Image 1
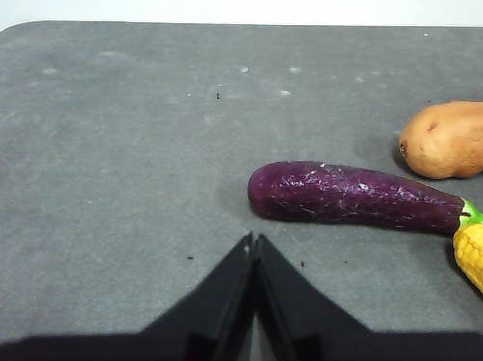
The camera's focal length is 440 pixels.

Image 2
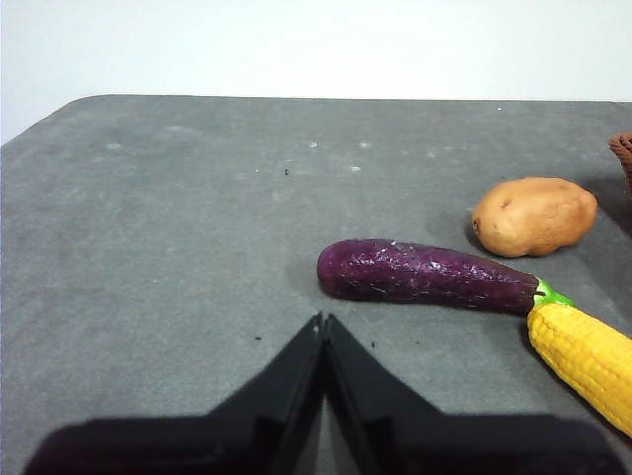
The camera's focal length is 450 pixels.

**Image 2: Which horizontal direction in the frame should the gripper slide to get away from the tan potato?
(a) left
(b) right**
a

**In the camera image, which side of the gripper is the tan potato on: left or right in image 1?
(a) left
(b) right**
b

